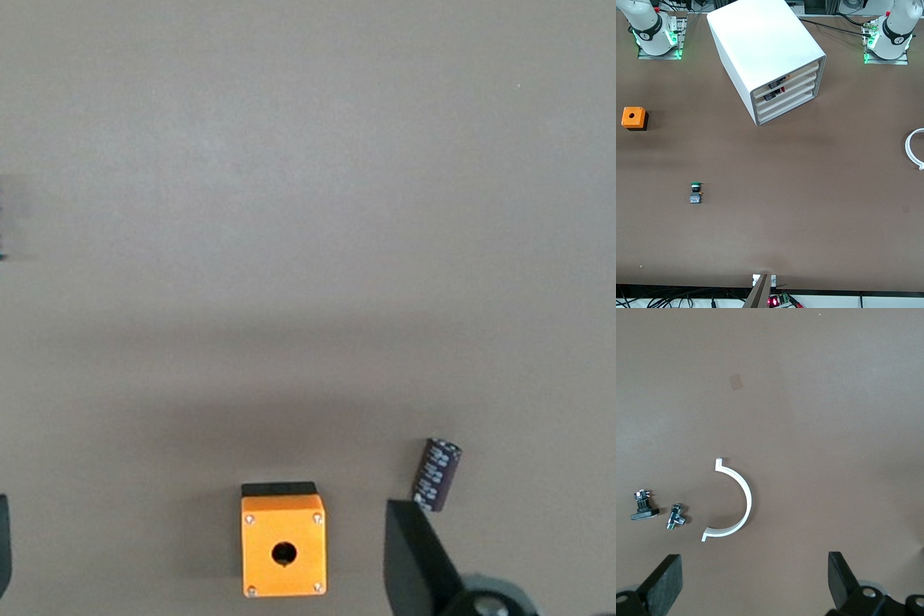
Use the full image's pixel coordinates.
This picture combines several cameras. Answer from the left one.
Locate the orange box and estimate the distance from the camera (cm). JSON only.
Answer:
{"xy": [285, 529], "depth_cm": 56.4}

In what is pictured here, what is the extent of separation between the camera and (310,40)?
57.1cm

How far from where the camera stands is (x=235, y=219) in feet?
1.91

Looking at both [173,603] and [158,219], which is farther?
[173,603]

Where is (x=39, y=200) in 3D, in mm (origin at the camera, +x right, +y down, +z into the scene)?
(-245, -97, 559)

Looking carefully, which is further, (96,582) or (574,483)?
(574,483)

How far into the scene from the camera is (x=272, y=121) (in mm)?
576

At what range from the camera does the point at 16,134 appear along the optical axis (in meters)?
0.55

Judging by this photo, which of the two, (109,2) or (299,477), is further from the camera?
(299,477)

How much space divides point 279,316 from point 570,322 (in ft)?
0.91

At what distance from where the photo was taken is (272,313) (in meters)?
0.60

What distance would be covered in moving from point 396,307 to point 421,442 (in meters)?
0.13

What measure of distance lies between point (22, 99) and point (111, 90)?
0.08 metres

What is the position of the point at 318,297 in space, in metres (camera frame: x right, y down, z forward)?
(0.009, -0.010, 0.602)

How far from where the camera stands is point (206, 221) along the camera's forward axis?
58.0 centimetres

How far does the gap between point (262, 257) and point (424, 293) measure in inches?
6.14

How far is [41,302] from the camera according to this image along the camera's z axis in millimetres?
571

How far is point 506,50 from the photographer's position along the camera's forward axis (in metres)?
0.59
